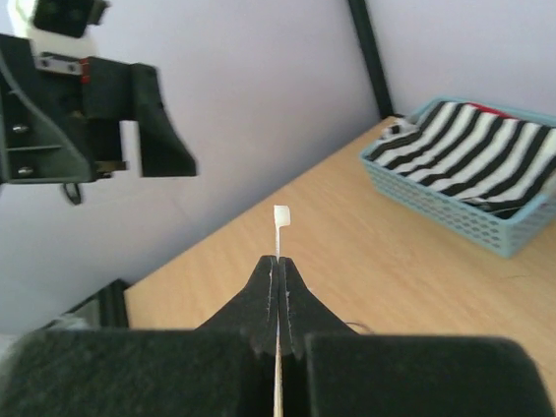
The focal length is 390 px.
Q1. How far away from the viewer does the surface at <400, 302> sit? Give it in millimetres. A rough figure will do. Reply in plain English.
A1. The surface at <400, 302> appears at a camera distance of 529 mm.

Q2. Find the depth of the surface at <406, 221>. Give it in millimetres. A rough figure will do. Reply in plain English.
A2. Seen from the camera, the surface at <406, 221> lies at a depth of 634 mm.

Q3. Need depth of the surface at <412, 139> from the camera. Give it in millimetres. A rough figure will do. Reply in plain English.
A3. From the viewpoint of this photo, the surface at <412, 139> is 683 mm away.

Q4. The surface at <216, 64> is how far from the camera? Give it in millimetres. A rough figure will do. Reply in plain English.
A4. The estimated depth of the surface at <216, 64> from the camera is 747 mm.

Q5. What's the depth of the surface at <318, 203> in this frame? Give it in millimetres. A rough figure will do. Reply in plain English.
A5. From the lens, the surface at <318, 203> is about 768 mm away.

Q6. Tell me the distance from the viewpoint to the surface at <280, 145>. Give it in millimetres. A rough figure will do. Reply in plain English.
A6. Along the camera's viewing axis, the surface at <280, 145> is 882 mm out.

Q7. Find the distance between the surface at <335, 158> and the camera. Give it in millimetres. A rough figure will do. Reply in plain English.
A7. The surface at <335, 158> lies at roughly 861 mm from the camera.

